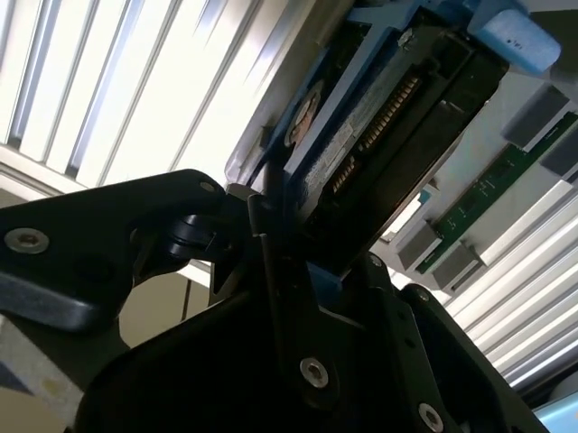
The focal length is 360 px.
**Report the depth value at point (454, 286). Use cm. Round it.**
About 27 centimetres.

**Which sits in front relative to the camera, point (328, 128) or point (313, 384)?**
Point (313, 384).

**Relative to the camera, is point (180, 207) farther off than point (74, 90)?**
No.

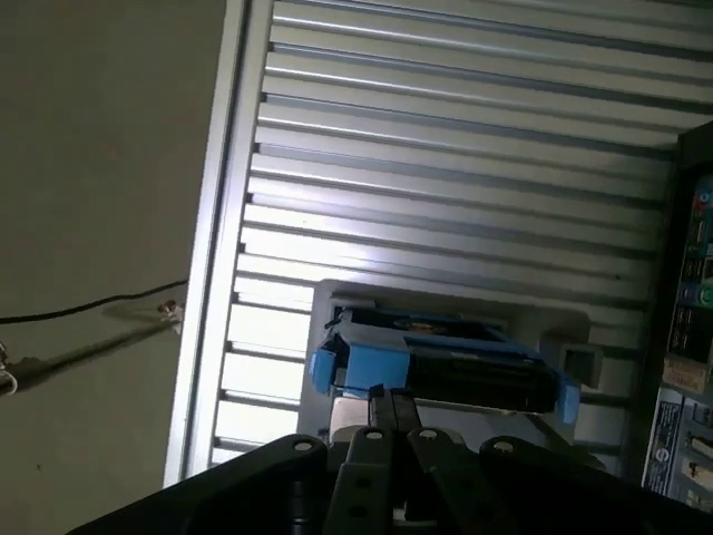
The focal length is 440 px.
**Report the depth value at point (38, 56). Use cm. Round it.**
About 116 centimetres.

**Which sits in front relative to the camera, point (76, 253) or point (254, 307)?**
Point (254, 307).

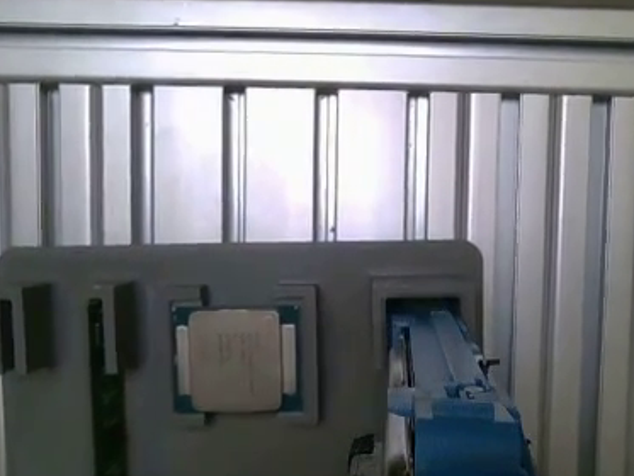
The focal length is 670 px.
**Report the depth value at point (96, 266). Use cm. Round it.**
About 29 centimetres.

